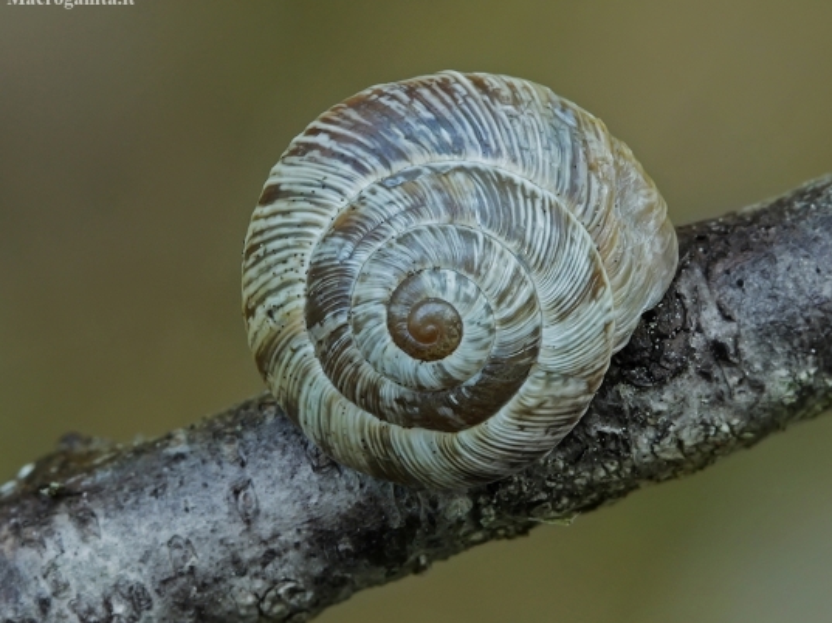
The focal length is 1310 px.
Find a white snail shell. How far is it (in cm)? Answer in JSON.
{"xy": [448, 273], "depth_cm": 3.1}
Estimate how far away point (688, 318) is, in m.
0.03
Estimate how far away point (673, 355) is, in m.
0.03
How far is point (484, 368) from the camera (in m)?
0.03
